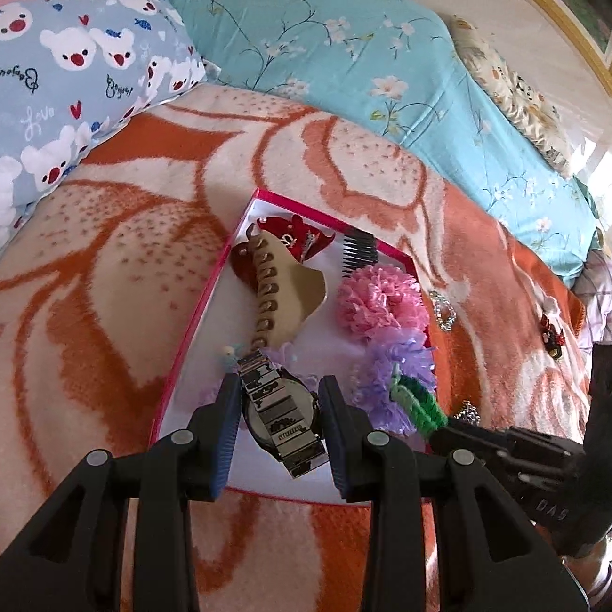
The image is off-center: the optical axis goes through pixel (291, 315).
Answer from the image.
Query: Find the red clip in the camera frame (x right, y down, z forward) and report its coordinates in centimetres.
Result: (2.0, -7.6, 29.5)
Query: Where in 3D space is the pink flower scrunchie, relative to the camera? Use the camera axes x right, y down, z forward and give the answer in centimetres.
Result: (8.5, -1.0, 23.8)
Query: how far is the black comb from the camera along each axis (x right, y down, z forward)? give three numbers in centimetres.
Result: (9.1, -6.6, 31.6)
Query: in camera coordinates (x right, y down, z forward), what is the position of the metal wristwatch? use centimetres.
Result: (0.0, 3.9, 10.7)
